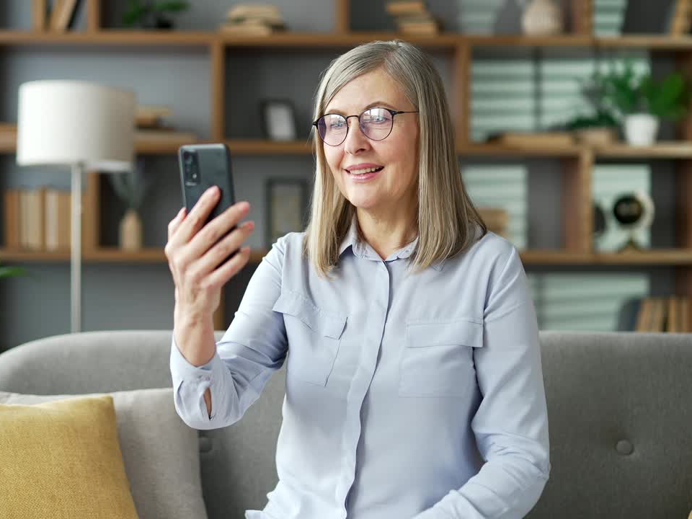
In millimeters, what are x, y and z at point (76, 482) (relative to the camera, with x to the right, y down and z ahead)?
(-496, 411, 1534)

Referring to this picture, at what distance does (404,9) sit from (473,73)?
44 cm

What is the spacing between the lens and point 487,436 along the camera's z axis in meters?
1.33

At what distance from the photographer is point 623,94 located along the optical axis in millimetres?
3744

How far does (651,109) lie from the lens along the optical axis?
3.74 metres

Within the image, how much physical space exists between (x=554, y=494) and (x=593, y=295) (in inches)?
86.1

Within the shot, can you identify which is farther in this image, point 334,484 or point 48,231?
point 48,231

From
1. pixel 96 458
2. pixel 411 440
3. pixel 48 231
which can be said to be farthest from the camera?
pixel 48 231

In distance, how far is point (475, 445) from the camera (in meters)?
1.38

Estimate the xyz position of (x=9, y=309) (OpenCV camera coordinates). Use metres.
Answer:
(-1.51, 0.22, 3.73)

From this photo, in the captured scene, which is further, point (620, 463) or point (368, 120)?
point (620, 463)

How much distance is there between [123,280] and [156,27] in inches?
44.6

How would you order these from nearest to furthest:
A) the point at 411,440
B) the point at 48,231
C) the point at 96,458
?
the point at 411,440
the point at 96,458
the point at 48,231

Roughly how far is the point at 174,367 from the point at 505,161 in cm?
291

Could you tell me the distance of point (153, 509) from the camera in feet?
5.58

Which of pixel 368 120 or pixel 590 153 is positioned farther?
pixel 590 153

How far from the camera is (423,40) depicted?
357cm

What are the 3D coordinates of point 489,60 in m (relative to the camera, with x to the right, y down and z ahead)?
(0.65, -0.90, 3.80)

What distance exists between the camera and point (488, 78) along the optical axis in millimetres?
3812

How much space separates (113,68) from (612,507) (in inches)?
114

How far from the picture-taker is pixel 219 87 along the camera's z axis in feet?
11.5

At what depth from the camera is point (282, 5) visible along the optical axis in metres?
3.75

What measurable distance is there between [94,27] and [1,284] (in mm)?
1210
